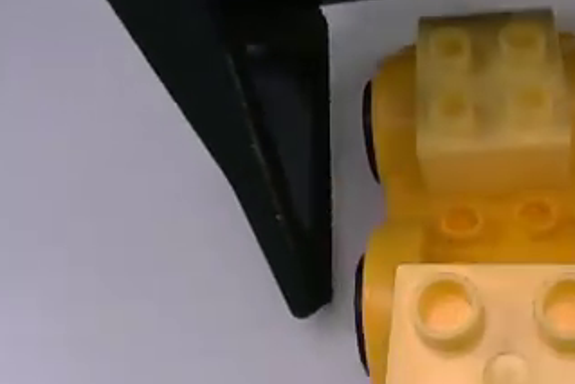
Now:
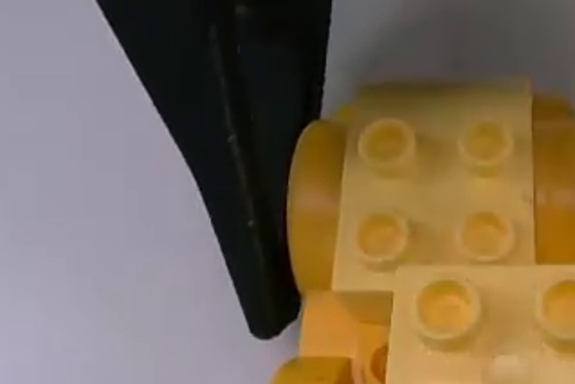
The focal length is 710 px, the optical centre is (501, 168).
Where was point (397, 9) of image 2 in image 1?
[406, 37]
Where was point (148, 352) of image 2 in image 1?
[186, 321]
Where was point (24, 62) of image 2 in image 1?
[82, 82]
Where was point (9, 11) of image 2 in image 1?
[70, 41]
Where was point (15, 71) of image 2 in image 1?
[74, 90]
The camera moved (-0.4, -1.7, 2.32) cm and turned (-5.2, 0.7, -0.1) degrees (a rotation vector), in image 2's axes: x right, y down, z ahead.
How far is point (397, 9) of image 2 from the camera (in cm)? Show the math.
Same point in image 1: (406, 37)
Lens distortion: small
Without the rotation = (406, 37) rotated by (5.2, -0.7, 0.1) degrees = (395, -31)
Disparity in y = -31 − 9 = -40 px
Pixels from centre = -31 − 168 = -199 px
Depth = (focal length × move down − pixels from centre × move ahead) / disparity = (710 × (-1.7) − (-199) × 2.32) / (-40) = (-1207 − (-461.68)) / (-40) = -745.32 / (-40) = 18.6 cm
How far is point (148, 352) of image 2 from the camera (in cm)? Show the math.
Same point in image 1: (186, 321)
Lens distortion: small
Without the rotation = (186, 321) rotated by (5.2, -0.7, 0.1) degrees = (180, 255)
Disparity in y = 255 − 352 = -97 px
Pixels from centre = 255 − 168 = 87 px
Depth = (focal length × move down − pixels from centre × move ahead) / disparity = (710 × (-1.7) − 87 × 2.32) / (-97) = (-1207 − 201.84) / (-97) = -1408.84 / (-97) = 14.5 cm
